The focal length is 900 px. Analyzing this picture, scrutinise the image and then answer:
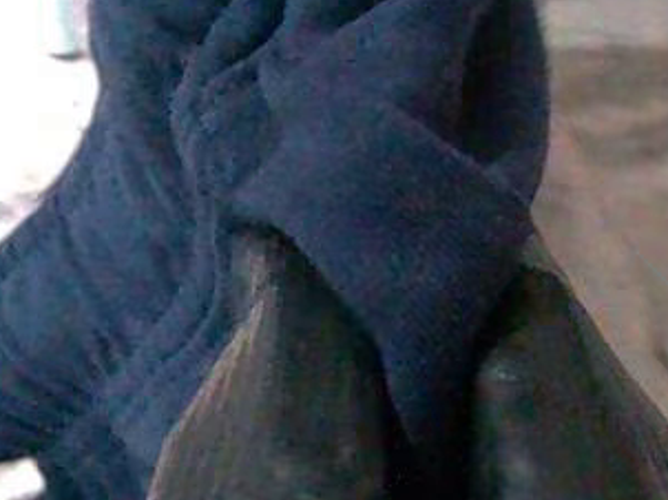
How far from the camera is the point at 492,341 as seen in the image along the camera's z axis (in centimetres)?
6.6

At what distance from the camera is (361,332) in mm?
66

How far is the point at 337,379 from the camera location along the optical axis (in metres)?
0.06

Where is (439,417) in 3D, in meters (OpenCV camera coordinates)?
(0.007, 0.012, 0.066)

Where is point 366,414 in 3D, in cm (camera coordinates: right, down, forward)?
(0.2, 1.1, 6.2)

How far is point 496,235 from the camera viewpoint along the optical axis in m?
0.07

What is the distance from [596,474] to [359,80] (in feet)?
0.12

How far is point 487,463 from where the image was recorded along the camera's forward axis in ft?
0.20

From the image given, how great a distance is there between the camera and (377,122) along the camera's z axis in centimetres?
7.3

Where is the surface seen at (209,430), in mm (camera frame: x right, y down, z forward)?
(-8, 12, 62)

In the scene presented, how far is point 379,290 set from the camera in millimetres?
66

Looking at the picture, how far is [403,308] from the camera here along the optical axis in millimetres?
66

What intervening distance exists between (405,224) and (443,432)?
15mm

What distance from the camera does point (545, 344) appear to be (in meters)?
0.07

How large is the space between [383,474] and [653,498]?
0.68 inches

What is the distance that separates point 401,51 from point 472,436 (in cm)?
3.4
